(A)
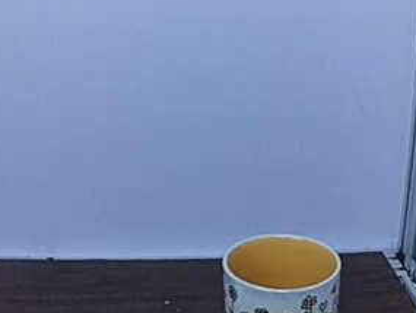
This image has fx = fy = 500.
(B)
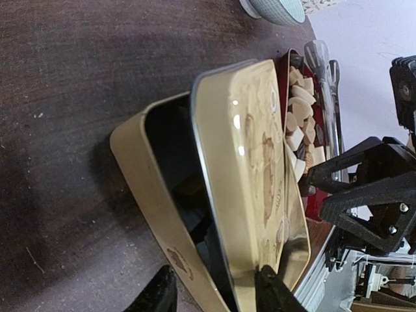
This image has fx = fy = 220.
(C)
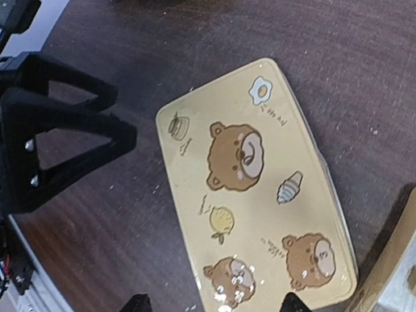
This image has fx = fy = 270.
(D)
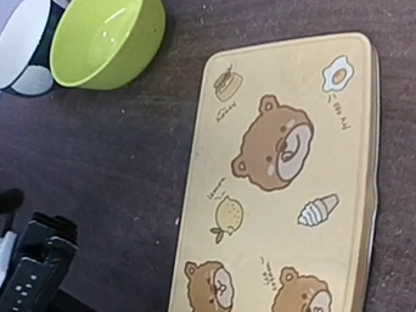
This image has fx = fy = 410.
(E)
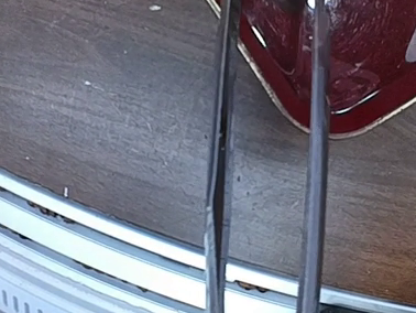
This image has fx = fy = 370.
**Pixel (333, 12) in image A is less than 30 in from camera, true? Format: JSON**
{"result": true}

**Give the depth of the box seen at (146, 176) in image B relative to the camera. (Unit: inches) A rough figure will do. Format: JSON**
{"result_in": 4}

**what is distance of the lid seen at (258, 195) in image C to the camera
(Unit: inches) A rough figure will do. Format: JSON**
{"result_in": 7}

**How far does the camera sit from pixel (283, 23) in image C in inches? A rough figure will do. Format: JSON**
{"result_in": 9}

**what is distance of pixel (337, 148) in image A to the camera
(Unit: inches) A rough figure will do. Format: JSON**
{"result_in": 24}

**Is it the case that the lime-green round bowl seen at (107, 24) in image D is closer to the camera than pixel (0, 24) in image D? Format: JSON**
{"result": true}

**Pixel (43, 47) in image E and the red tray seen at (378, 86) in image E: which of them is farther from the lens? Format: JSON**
{"result": "pixel (43, 47) in image E"}

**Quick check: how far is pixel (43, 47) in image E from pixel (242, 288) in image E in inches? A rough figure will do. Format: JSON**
{"result_in": 7}

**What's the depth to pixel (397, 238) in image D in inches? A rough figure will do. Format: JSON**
{"result_in": 8}

